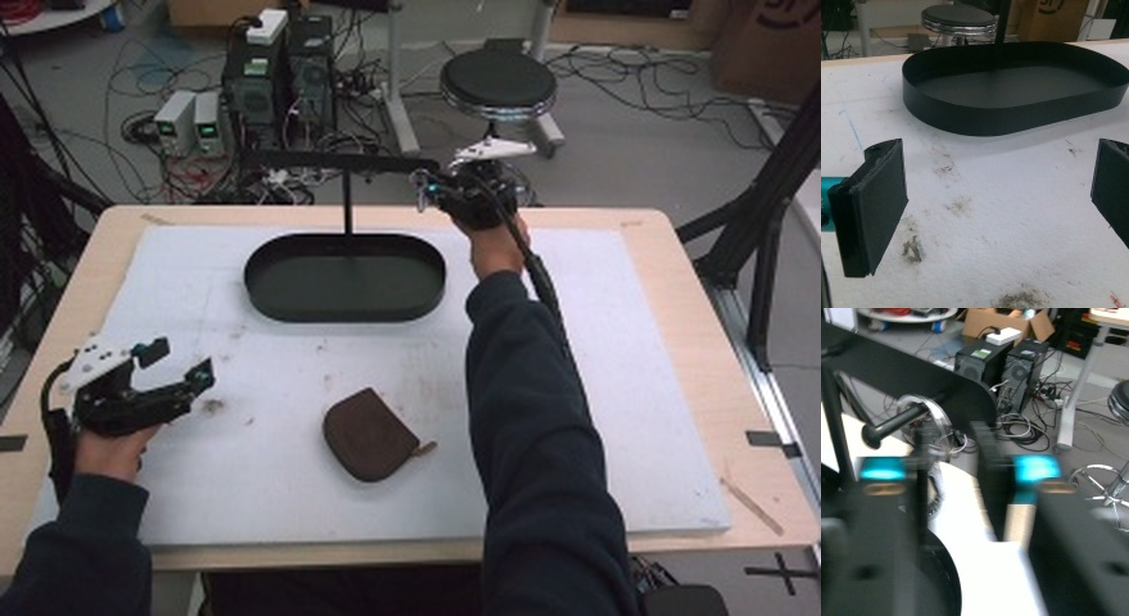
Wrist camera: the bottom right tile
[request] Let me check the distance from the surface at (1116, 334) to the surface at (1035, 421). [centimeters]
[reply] 83.3 cm
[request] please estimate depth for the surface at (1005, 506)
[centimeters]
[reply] 9.1 cm
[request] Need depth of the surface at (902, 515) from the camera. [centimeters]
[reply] 6.5 cm
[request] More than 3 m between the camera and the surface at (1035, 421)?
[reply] no
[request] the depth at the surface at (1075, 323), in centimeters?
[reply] 219.7 cm
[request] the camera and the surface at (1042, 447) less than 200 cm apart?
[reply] yes
